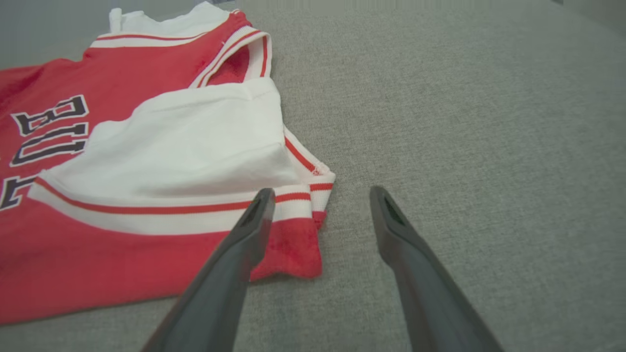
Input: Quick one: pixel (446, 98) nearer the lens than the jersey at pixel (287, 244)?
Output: Nope
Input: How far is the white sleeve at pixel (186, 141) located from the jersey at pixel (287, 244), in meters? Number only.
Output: 0.085
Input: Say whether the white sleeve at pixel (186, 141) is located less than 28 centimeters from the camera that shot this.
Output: Yep
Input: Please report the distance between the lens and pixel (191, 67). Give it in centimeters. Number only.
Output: 19.2
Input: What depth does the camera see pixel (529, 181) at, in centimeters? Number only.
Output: 12.4
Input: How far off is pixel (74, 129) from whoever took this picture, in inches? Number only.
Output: 6.6
